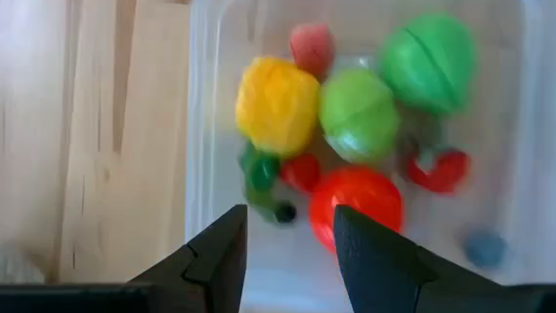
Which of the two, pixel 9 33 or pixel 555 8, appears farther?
pixel 9 33

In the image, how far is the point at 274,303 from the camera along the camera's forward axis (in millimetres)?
222

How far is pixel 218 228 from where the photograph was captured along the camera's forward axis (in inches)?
3.27

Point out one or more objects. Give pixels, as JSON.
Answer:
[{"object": "red ball", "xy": [356, 202]}]

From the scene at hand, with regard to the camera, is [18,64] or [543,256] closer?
[543,256]

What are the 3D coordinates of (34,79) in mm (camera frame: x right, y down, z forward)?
(-190, -60, 240)

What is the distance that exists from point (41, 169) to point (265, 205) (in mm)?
182

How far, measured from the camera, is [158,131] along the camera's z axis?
0.230 meters

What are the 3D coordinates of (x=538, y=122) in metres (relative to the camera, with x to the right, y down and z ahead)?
(0.163, -0.021, 0.201)

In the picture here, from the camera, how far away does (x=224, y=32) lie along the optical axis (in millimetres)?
223

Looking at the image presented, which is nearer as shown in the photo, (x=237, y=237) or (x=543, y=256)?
(x=237, y=237)

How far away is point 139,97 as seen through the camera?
0.757 feet

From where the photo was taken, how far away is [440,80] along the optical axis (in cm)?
16.1

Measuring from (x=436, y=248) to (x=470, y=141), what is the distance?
7.3 centimetres

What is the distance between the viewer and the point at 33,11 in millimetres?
239

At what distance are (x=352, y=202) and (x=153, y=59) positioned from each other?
6.76 inches

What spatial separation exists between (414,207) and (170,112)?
181 millimetres

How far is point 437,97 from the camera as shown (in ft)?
0.546
